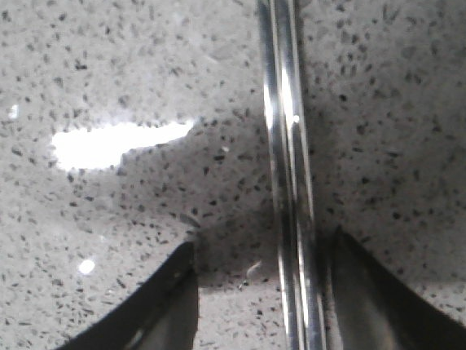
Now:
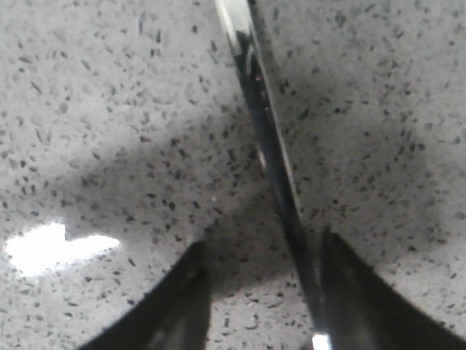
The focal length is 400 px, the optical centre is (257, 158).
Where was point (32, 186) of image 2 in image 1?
[354, 66]
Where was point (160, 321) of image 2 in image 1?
on the gripper
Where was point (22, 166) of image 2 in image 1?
[354, 42]
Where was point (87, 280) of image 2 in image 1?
[366, 181]
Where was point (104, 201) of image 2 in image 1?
[420, 102]
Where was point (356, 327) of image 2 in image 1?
on the gripper
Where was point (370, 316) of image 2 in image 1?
on the gripper
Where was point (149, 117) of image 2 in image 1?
out of view
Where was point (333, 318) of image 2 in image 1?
on the gripper
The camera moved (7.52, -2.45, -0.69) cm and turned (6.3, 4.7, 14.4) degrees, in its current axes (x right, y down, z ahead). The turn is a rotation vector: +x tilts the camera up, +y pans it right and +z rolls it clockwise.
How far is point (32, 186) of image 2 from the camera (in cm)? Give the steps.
Match in image 1: (354, 66)
Lens distortion: small
Corrected for the turn = (354, 66) rotated by (-6.3, -4.7, -14.4) degrees = (299, 96)
Parallax in x = 299 − 32 = 267 px
Pixels from centre = 299 − 257 = 42 px
Depth = (focal length × move right − pixels from centre × move ahead) ÷ parallax = (400 × 7.52 − 42 × (-0.69)) ÷ 267 = (3008 − (-28.98)) ÷ 267 = 3036.98 ÷ 267 = 11.4 cm
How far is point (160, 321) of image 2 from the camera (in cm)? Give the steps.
Match in image 1: it moves with the camera, so can't triangulate
Depth by eye ≈ 7.5 cm
